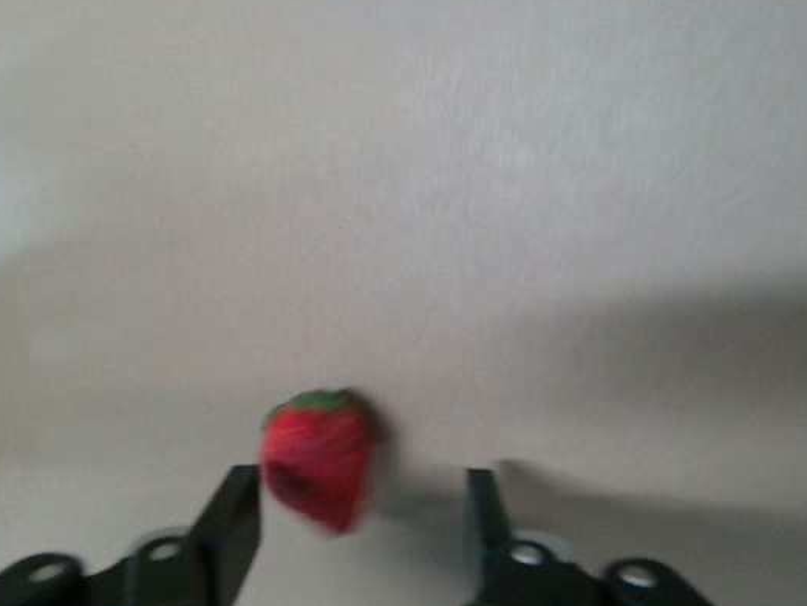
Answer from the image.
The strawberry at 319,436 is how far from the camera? Roughly 6.4 inches
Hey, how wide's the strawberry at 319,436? Roughly 1.2 inches
